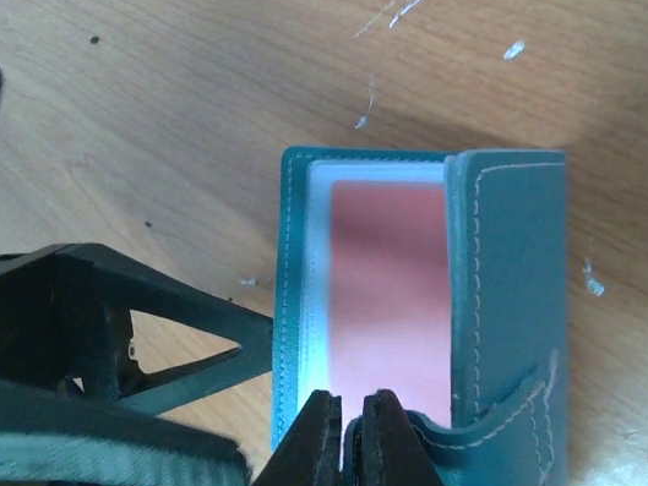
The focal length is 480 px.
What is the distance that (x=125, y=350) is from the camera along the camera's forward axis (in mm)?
174

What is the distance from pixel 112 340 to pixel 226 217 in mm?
70

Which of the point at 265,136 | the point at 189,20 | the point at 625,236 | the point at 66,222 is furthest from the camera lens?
the point at 66,222

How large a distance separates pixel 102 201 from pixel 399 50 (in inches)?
7.36

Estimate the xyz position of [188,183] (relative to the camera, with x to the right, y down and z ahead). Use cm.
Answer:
(-6.2, -2.8, 22.4)

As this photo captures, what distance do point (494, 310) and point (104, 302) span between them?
12.6 cm

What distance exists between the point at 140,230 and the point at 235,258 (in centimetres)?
6.9

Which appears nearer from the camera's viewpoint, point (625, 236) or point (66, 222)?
point (625, 236)

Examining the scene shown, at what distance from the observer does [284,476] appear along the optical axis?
0.196ft

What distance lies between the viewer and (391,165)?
0.136m

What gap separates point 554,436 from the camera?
0.115 meters

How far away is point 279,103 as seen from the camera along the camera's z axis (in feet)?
0.617

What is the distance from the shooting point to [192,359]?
233 millimetres

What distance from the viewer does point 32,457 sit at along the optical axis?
0.085 metres

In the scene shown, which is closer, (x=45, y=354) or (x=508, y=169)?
(x=508, y=169)

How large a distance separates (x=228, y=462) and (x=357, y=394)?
61mm

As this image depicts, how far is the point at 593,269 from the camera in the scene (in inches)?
5.04

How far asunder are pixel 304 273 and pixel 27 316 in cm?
8.4

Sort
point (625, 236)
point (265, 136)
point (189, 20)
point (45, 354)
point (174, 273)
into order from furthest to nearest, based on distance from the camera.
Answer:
point (174, 273) > point (189, 20) > point (265, 136) > point (45, 354) > point (625, 236)

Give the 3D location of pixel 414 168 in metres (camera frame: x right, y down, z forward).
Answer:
(0.025, -0.021, 0.133)

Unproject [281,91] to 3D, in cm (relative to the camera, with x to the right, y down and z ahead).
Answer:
(-1.6, -5.9, 18.7)

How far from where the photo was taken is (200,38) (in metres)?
0.212

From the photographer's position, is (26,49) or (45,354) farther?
(26,49)
